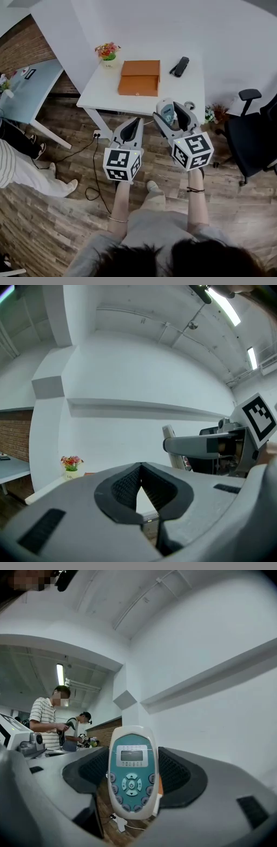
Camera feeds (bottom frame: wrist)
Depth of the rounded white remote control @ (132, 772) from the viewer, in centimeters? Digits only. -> 7.3
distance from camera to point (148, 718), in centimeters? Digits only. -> 107.0
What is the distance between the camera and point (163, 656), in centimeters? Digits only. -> 84.6
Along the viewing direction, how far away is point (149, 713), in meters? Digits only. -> 1.101
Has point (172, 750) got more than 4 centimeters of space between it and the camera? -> Yes
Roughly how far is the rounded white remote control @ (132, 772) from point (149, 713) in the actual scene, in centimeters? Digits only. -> 103.8
